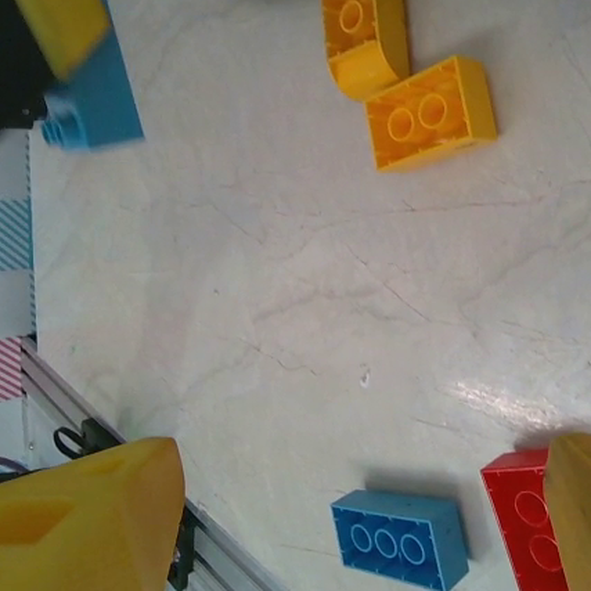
Name the object, the red lego at (515, 476) or the yellow lego at (364, 13), that is farther from the gripper's fingertips. Answer: yellow lego
Would advancing the gripper 5 centimeters along its pointing direction leave the fingertips short of the point level with the blue lego at (397, 536)? (Y/N) Answer: Y
As the image shows it, is the red lego at (515, 476) left or right of the blue lego at (397, 536)? Answer: right
To bring the blue lego at (397, 536) over to the yellow lego at (364, 13), does the robot need to move it down or up in the image? Answer: up
